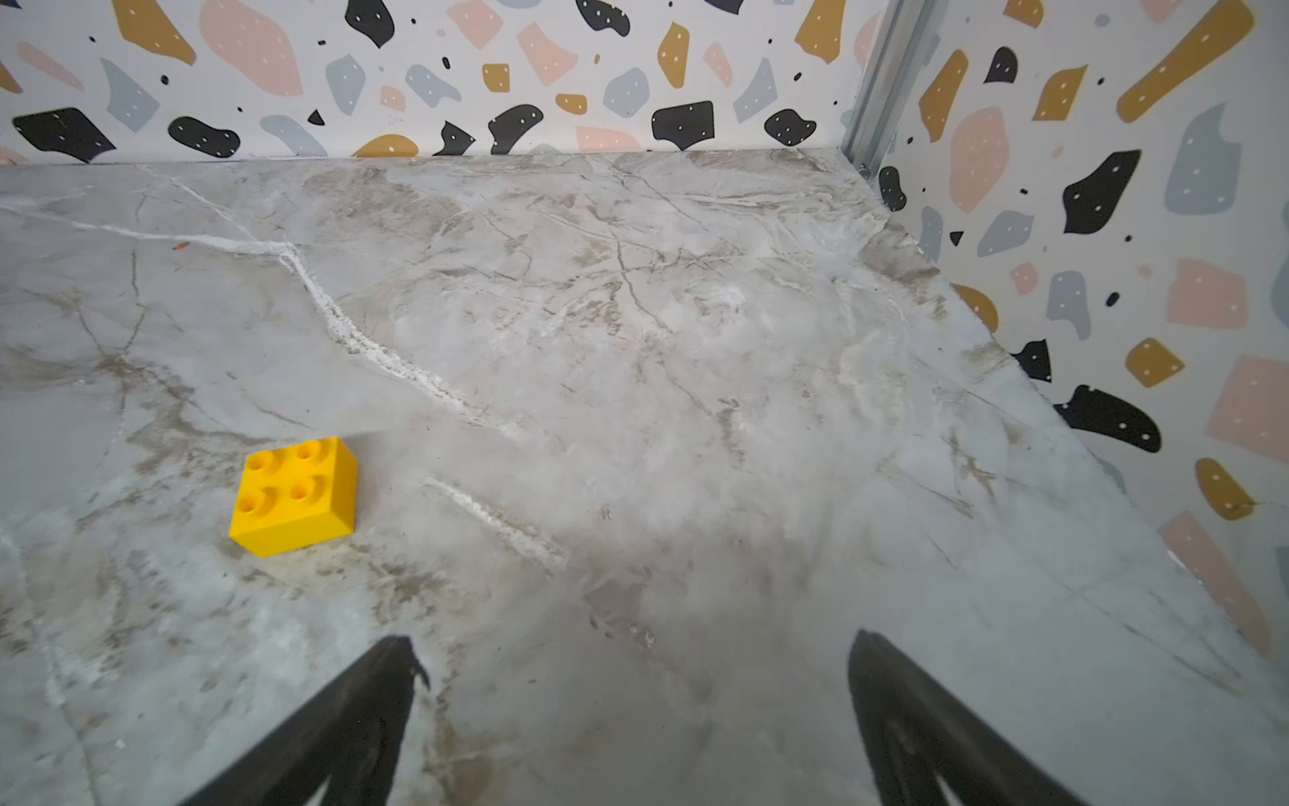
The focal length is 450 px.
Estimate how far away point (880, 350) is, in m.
0.244
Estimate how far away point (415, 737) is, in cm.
13.7
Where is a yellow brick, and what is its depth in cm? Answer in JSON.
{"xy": [293, 510], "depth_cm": 15.8}
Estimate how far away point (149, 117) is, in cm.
35.8
